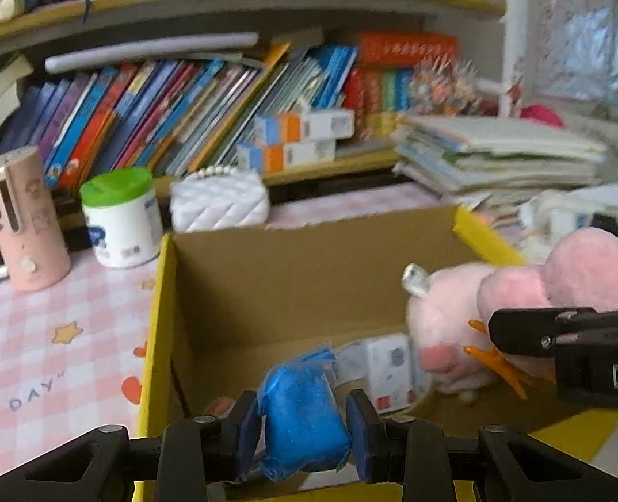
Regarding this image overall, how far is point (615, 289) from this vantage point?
0.13 meters

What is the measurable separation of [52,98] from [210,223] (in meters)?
0.31

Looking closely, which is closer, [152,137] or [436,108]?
[152,137]

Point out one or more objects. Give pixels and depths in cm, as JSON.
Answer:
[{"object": "blue packet", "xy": [302, 432], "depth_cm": 12.3}, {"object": "yellow box", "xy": [159, 314], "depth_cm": 22.5}, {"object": "pink plush", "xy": [443, 326], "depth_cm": 25.1}]

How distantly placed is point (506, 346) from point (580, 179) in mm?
543

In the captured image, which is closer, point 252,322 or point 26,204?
point 252,322

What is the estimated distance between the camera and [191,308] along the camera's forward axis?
334 millimetres

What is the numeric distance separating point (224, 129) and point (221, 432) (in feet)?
1.97

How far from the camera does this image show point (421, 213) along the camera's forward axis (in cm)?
34.2

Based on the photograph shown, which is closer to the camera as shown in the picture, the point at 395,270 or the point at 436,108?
the point at 395,270

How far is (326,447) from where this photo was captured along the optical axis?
0.12 meters

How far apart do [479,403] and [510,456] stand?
24.2cm

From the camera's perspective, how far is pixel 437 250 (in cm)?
36.1

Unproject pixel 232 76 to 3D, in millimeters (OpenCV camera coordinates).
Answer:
(-116, -271, 621)

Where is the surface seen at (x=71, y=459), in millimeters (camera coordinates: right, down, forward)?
(-51, 43, 74)

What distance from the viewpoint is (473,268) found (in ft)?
0.88

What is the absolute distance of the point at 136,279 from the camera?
47.4 cm

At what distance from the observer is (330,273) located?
0.35 meters
